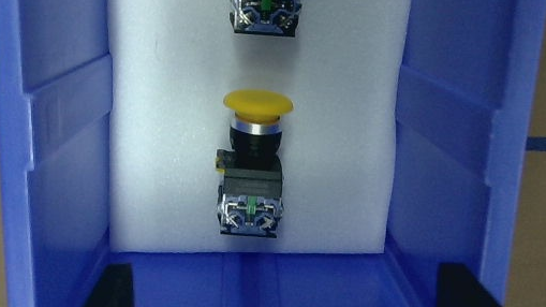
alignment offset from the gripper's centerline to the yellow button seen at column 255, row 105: left 1.1 centimetres / up 3.9 centimetres
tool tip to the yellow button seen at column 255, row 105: 11.8 centimetres
